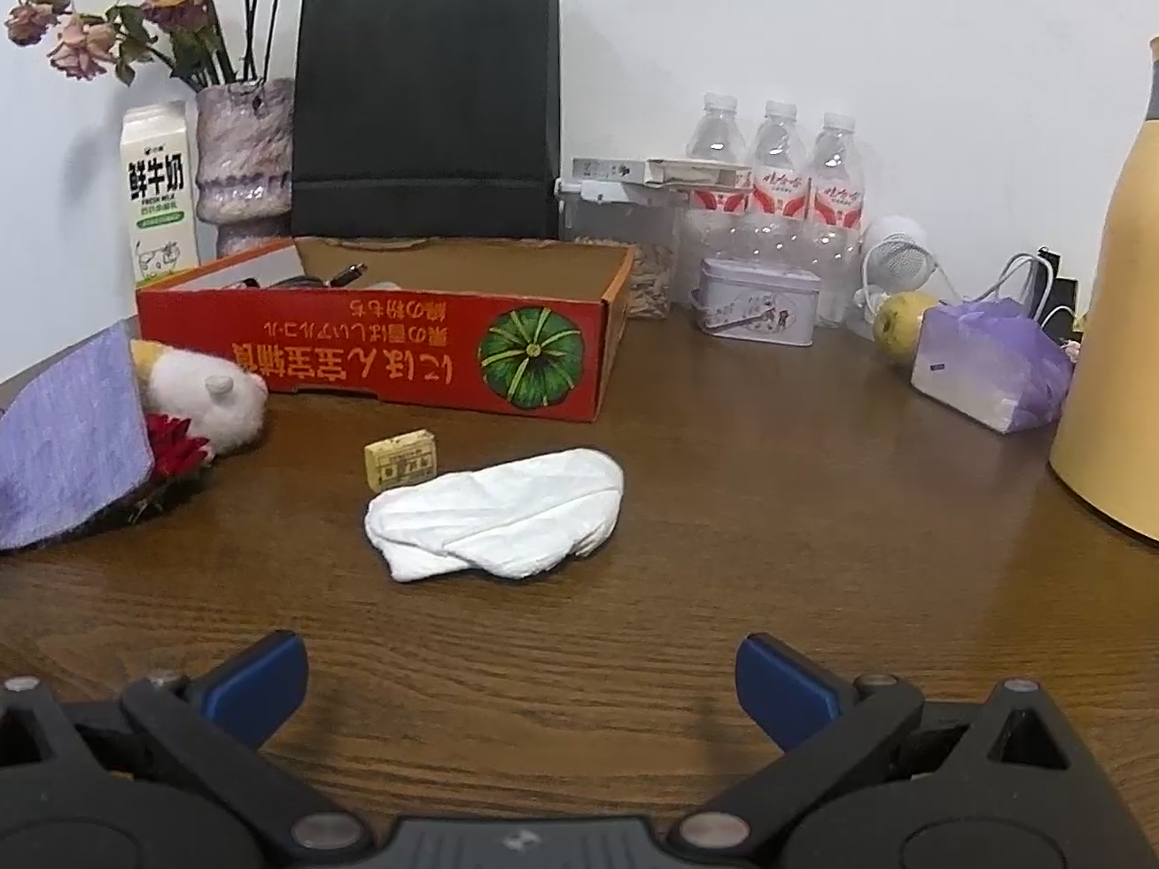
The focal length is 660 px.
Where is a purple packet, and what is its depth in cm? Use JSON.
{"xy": [988, 362], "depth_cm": 38.4}
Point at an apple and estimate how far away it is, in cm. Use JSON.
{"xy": [904, 322], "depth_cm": 47.0}
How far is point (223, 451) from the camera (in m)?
0.32
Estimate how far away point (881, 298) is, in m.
0.57
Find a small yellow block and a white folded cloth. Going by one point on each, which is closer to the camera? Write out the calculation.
Small yellow block: at (400, 455), depth ≈ 29.0 cm
White folded cloth: at (501, 513), depth ≈ 26.0 cm
Compare the depths: 26.0 < 29.0
Answer: white folded cloth
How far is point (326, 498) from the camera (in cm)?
29.0
